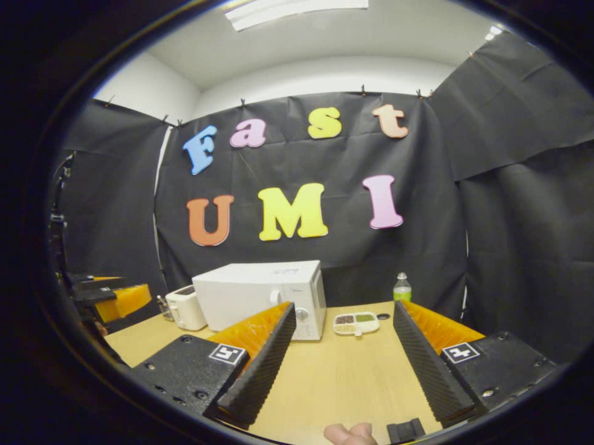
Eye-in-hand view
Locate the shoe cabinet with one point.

I'd need a view that shows the shoe cabinet, and this one doesn't.

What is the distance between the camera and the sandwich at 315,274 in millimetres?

I can't answer that: there isn't a sandwich in the photo.

